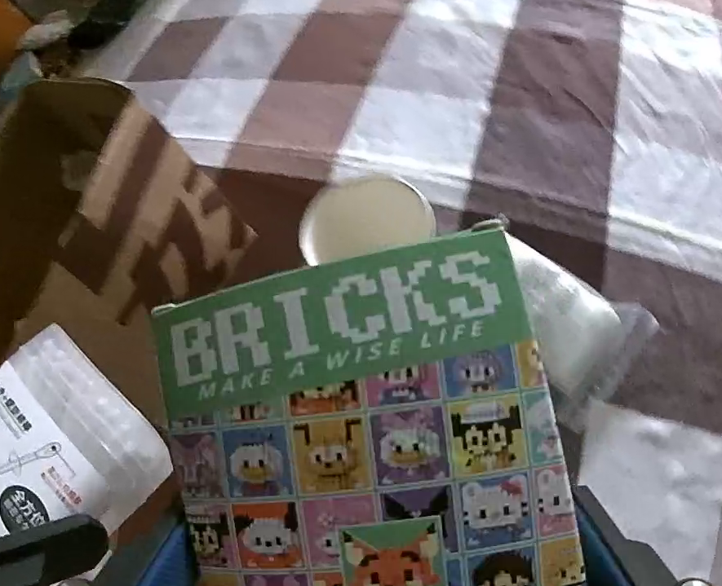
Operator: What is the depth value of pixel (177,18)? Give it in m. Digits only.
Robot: 0.532
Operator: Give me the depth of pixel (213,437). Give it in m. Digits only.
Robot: 0.091
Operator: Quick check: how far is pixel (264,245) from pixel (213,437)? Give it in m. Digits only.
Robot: 0.284
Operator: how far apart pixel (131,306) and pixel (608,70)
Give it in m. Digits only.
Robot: 0.403
